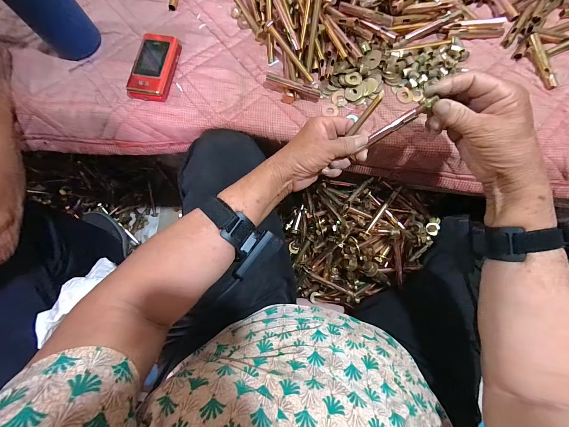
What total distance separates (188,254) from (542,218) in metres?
0.363

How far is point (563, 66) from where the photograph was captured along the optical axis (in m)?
0.379

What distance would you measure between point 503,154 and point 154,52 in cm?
47.5

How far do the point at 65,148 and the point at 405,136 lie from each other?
21.30 inches

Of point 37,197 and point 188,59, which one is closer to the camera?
point 188,59

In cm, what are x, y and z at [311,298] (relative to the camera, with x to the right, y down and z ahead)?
(5.8, 18.0, 53.8)

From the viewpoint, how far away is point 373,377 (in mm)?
280

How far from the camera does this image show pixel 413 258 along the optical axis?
524 millimetres

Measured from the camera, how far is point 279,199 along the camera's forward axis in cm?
33.6

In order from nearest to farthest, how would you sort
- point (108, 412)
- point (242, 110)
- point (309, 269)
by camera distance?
1. point (108, 412)
2. point (242, 110)
3. point (309, 269)

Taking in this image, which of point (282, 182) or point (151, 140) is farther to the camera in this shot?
point (151, 140)

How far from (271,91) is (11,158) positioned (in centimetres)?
36.4

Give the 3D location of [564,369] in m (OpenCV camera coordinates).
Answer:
(0.254, 0.142, 0.229)

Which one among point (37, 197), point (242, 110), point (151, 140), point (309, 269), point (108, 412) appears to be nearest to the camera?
point (108, 412)

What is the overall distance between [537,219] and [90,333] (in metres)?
0.425

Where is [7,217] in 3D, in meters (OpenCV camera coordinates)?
(-0.333, 0.005, 0.303)

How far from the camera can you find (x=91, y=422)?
0.535 ft

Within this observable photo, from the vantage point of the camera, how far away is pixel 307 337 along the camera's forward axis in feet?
0.996

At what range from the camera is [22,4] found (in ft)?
1.104

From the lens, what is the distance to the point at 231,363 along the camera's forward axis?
0.869ft

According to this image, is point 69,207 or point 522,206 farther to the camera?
point 69,207

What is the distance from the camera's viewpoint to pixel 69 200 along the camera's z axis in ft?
2.493

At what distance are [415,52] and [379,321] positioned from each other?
1.465ft
